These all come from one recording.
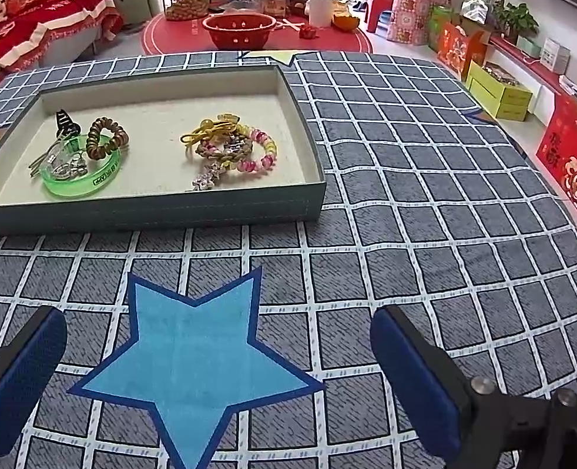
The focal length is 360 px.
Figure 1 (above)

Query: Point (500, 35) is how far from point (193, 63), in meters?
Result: 2.271 m
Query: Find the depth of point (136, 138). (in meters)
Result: 0.317 m
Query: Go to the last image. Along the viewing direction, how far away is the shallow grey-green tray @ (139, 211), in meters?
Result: 0.227 m
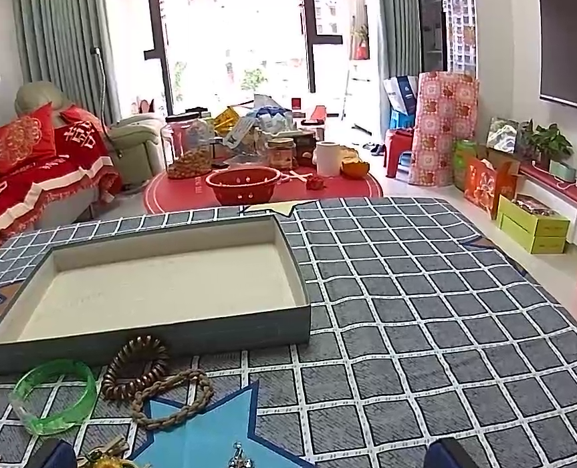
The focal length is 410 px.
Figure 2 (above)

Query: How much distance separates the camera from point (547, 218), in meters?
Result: 1.683 m
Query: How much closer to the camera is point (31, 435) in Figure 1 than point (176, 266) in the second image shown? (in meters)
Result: 0.317 m
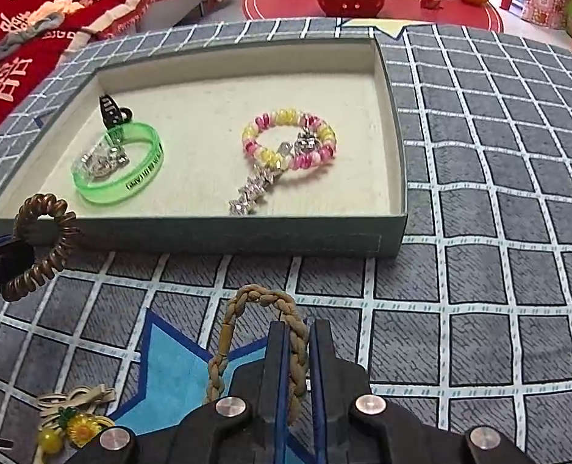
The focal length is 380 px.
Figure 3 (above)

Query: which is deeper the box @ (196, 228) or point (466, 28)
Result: point (466, 28)
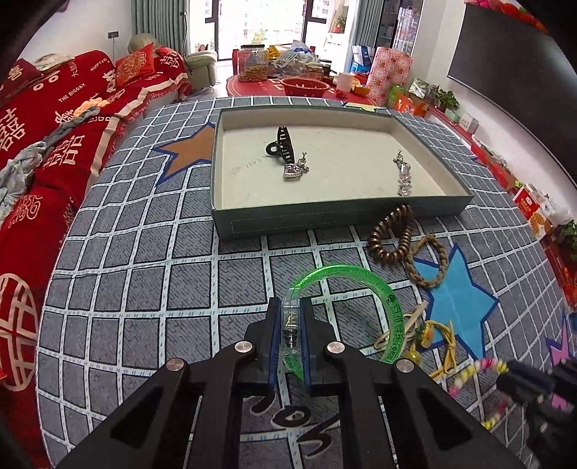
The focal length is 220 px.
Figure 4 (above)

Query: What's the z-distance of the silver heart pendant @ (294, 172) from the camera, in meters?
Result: 0.218 m
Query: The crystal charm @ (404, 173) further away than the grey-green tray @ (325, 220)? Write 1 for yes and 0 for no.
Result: 1
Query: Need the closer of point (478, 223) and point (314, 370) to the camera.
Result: point (314, 370)
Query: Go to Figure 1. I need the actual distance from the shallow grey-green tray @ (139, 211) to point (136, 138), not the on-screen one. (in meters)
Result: 0.128 m
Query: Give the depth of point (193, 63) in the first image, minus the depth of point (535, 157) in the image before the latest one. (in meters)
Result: 0.227 m
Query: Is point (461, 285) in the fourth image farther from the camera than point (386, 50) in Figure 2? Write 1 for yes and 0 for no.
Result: 0
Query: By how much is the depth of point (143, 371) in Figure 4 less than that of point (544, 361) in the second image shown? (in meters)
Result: 0.180 m
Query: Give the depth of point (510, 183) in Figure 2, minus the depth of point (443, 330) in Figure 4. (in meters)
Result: 1.975 m
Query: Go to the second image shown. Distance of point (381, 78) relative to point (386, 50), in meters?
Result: 0.262 m
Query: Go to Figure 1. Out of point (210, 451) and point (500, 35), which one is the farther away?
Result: point (500, 35)
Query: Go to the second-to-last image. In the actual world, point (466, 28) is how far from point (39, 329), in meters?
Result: 0.523 m
